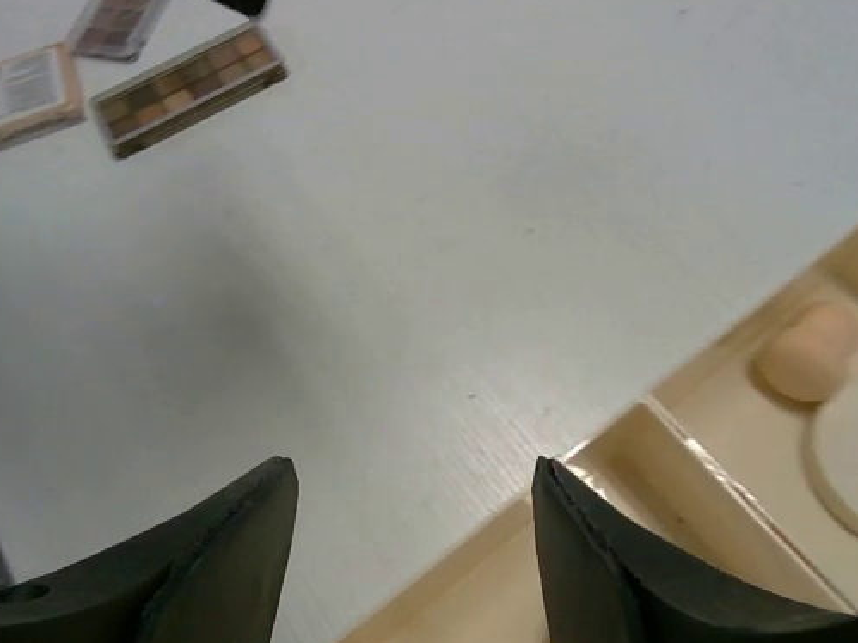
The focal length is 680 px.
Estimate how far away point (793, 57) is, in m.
0.43
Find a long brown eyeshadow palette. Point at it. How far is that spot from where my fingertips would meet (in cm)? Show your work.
Where the fingertips would meet: at (413, 475), depth ≈ 14.9 cm
Long brown eyeshadow palette: at (138, 114), depth ≈ 45.2 cm
Forward = object depth − fingertip depth = 45.2 − 14.9 = 30.3 cm
Right of the fingertips ≈ -20.0 cm
Down from the fingertips ≈ -21.1 cm
Total distance = √(forward² + right² + down²) = √(30.3² + (-20.0)² + (-21.1)²) = 42.0 cm
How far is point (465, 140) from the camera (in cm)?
42.5
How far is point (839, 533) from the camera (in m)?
0.32
